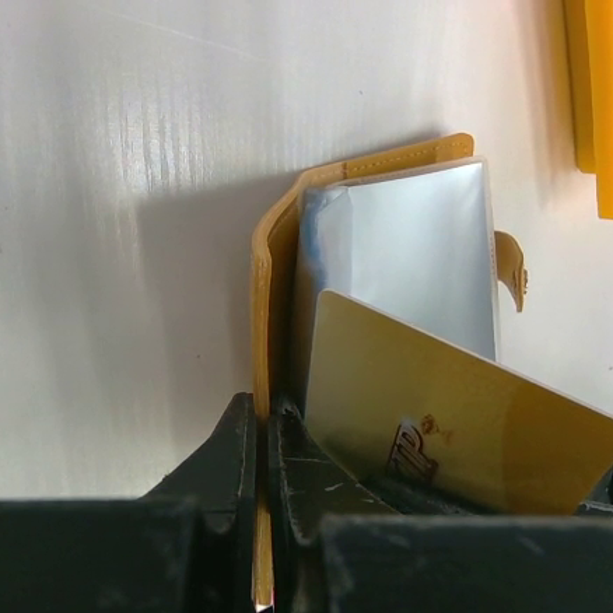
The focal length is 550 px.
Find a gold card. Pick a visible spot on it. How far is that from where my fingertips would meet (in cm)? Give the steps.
Where the fingertips would meet: pixel (265, 407), depth ≈ 14.9 cm
Gold card: pixel (405, 405), depth ≈ 10.8 cm
Forward = object depth − fingertip depth = 10.8 − 14.9 = -4.1 cm
Right of the fingertips ≈ 2.7 cm
Down from the fingertips ≈ -0.6 cm
Straight-line distance = √(forward² + right² + down²) = √((-4.1)² + 2.7² + (-0.6)²) = 4.9 cm
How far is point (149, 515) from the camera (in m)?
0.03
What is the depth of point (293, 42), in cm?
16.4
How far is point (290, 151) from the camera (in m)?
0.17
